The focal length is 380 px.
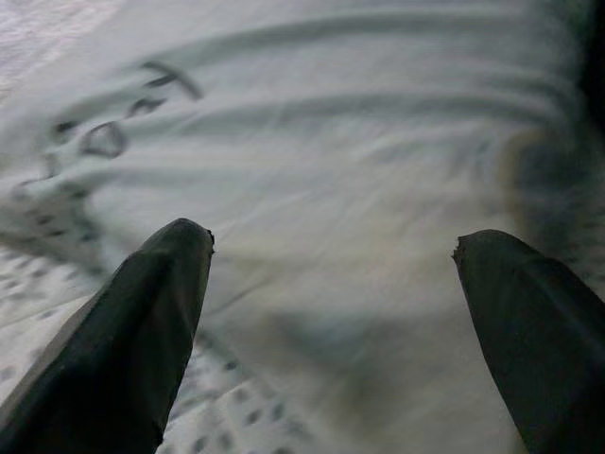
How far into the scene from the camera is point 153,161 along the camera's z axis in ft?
0.525

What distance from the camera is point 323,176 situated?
0.143 metres

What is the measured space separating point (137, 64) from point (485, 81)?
0.158 meters

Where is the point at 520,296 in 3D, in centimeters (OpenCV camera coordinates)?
(4.2, 1.4, 7.5)

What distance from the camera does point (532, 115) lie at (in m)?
0.164

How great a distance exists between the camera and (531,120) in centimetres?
16.3

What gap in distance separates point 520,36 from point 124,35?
0.200 metres

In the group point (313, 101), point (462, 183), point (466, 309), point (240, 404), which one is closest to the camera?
point (466, 309)

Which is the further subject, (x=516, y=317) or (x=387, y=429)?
(x=387, y=429)

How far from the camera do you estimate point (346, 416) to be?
132mm

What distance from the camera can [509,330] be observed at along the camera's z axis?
0.079 metres

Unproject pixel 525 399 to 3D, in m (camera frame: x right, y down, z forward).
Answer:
(0.043, 0.034, 0.075)

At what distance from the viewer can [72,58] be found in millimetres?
211

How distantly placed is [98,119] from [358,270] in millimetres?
140

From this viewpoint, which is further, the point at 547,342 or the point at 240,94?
the point at 240,94

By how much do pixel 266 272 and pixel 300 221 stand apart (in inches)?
0.84

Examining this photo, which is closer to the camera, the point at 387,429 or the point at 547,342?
the point at 547,342

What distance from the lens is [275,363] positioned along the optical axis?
5.45 inches

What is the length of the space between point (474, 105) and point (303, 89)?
0.228 ft

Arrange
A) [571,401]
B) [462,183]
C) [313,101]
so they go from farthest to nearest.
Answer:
[313,101], [462,183], [571,401]

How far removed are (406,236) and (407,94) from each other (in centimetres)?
6.8

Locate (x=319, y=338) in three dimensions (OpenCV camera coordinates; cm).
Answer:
(0.6, 3.7, 12.6)

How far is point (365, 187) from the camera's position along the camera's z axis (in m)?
0.137
